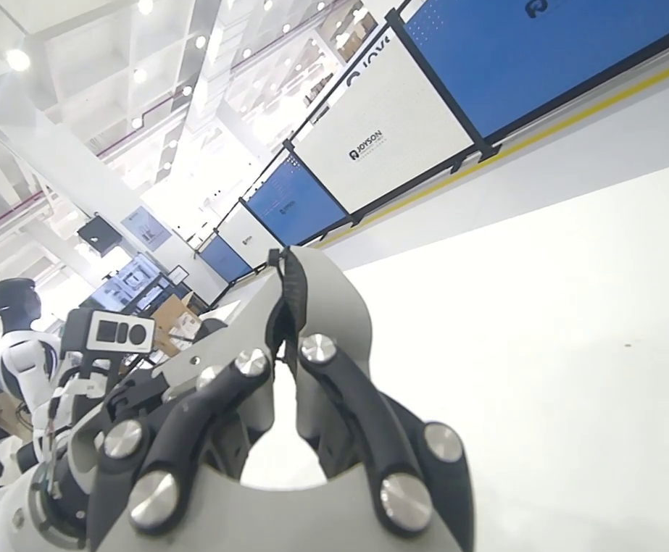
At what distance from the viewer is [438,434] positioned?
0.235 ft

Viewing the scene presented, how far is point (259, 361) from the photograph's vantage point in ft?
0.276

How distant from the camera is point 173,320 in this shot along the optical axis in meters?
1.774

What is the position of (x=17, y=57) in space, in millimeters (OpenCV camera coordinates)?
(-3083, -2126, 2843)

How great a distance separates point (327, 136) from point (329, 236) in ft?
3.967

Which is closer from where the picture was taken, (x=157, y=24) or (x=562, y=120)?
(x=562, y=120)

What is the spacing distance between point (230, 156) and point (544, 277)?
6.490 meters

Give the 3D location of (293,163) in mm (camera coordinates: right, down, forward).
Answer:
(-440, -1154, 3250)

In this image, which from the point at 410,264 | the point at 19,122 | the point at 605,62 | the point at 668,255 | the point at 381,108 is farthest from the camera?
the point at 19,122

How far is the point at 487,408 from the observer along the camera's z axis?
11.67 inches

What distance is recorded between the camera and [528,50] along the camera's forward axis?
6.186ft

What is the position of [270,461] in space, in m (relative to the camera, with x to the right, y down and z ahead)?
(-0.090, 0.254, 0.440)

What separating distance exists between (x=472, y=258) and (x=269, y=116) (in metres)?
6.555

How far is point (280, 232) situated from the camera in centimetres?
408.6

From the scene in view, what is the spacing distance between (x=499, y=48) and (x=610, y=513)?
239.7 centimetres

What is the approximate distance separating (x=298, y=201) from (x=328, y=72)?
3.962 m

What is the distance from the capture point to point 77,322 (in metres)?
0.240

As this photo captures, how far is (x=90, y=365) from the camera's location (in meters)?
0.237

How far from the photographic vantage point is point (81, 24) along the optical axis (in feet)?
10.397

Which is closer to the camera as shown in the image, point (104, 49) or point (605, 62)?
point (605, 62)

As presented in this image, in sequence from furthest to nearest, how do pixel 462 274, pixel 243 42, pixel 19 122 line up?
pixel 243 42 > pixel 19 122 > pixel 462 274

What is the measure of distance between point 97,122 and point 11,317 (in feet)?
14.359

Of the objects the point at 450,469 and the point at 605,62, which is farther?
the point at 605,62
